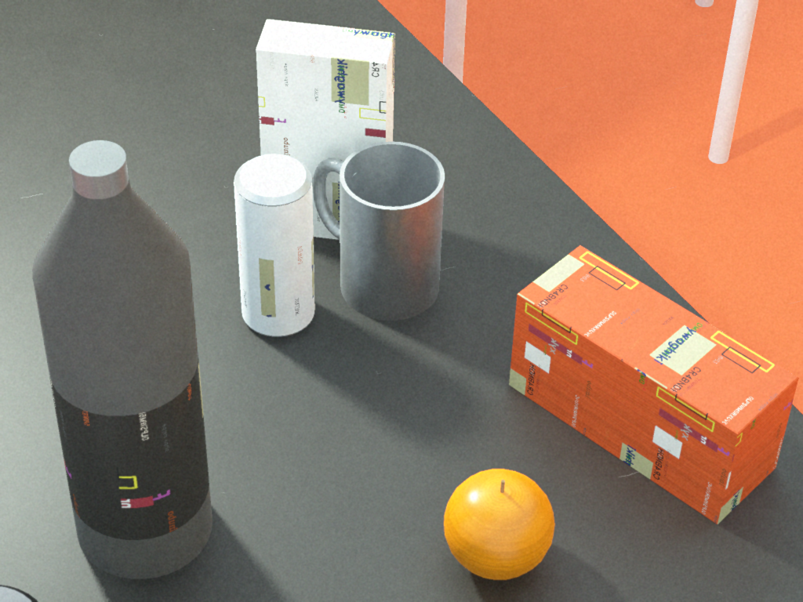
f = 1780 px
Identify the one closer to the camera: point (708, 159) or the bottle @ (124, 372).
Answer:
The bottle @ (124, 372)
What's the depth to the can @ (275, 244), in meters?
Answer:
1.22 m
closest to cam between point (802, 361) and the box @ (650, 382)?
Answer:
The box @ (650, 382)
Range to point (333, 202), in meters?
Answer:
1.34 m
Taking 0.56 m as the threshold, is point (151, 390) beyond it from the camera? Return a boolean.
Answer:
True
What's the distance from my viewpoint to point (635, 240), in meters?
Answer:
2.39 m
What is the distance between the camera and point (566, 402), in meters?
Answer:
1.22 m
